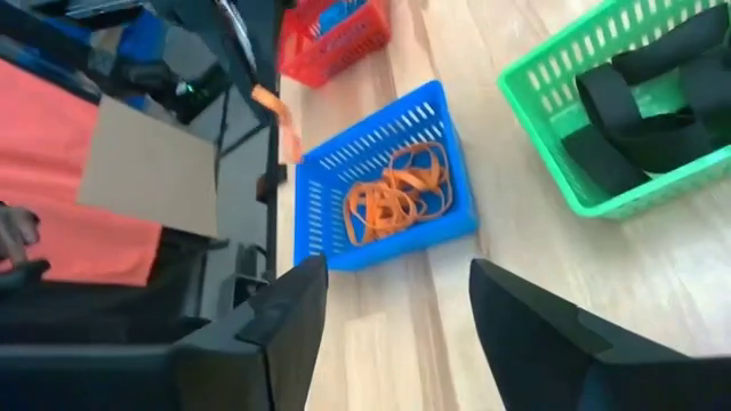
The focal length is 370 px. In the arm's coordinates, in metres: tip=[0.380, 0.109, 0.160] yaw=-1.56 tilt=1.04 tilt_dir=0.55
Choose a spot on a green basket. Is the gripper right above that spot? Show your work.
Green basket: pixel (623, 24)
Spot straight below the gripper: (566, 332)
Offset right in the picture ~ 0.081 m
Offset up in the picture ~ 0.162 m
Picture right, in the arm's axes = (cos(yaw), sin(yaw)) = (cos(-1.56), sin(-1.56)) = (0.011, -1.000)
Picture up, in the arm's axes = (-sin(yaw), cos(yaw)) = (1.000, 0.011)
Move = offset right * picture right + offset up * picture up = 0.081 * (0.011, -1.000) + 0.162 * (1.000, 0.011) = (0.163, -0.079) m
Target = tip + move = (0.380, 0.109) + (0.163, -0.079) = (0.543, 0.030) m
Distance to move = sqrt(0.163**2 + (-0.079)**2) = 0.181 m
Lined up (within 0.02 m)? 0.181 >= 0.02, so no
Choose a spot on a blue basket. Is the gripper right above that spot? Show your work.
Blue basket: pixel (348, 160)
Spot straight below the gripper: (566, 332)
Offset right in the picture ~ -0.138 m
Offset up in the picture ~ 0.162 m
Picture right, in the arm's axes = (cos(yaw), sin(yaw)) = (cos(-1.56), sin(-1.56)) = (0.011, -1.000)
Picture up, in the arm's axes = (-sin(yaw), cos(yaw)) = (1.000, 0.011)
Move = offset right * picture right + offset up * picture up = -0.138 * (0.011, -1.000) + 0.162 * (1.000, 0.011) = (0.160, 0.140) m
Target = tip + move = (0.380, 0.109) + (0.160, 0.140) = (0.540, 0.249) m
Distance to move = sqrt(0.160**2 + 0.140**2) = 0.213 m
Lined up (within 0.02 m)? 0.213 >= 0.02, so no
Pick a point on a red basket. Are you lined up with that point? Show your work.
Red basket: pixel (315, 57)
Spot straight below the gripper: (566, 332)
Offset right in the picture ~ -0.179 m
Offset up in the picture ~ 0.314 m
Picture right, in the arm's axes = (cos(yaw), sin(yaw)) = (cos(-1.56), sin(-1.56)) = (0.011, -1.000)
Picture up, in the arm's axes = (-sin(yaw), cos(yaw)) = (1.000, 0.011)
Move = offset right * picture right + offset up * picture up = -0.179 * (0.011, -1.000) + 0.314 * (1.000, 0.011) = (0.312, 0.182) m
Target = tip + move = (0.380, 0.109) + (0.312, 0.182) = (0.692, 0.291) m
Distance to move = sqrt(0.312**2 + 0.182**2) = 0.361 m
Lined up (within 0.02 m)? 0.361 >= 0.02, so no
